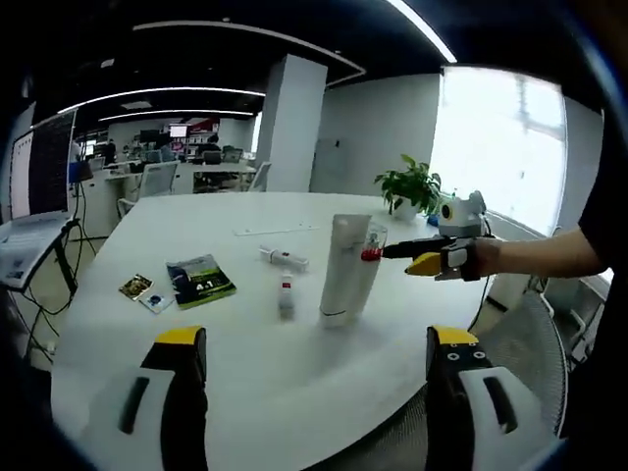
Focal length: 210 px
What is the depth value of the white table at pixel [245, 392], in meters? Estimated at 0.185 m.
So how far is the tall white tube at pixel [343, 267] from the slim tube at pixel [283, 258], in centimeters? About 22.0 cm apart.
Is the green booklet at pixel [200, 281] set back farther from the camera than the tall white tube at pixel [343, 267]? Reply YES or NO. YES
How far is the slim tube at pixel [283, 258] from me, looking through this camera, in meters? Its depth is about 0.462 m.
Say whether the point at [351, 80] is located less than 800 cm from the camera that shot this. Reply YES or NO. YES
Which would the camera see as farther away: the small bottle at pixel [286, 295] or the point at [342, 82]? Farther: the point at [342, 82]
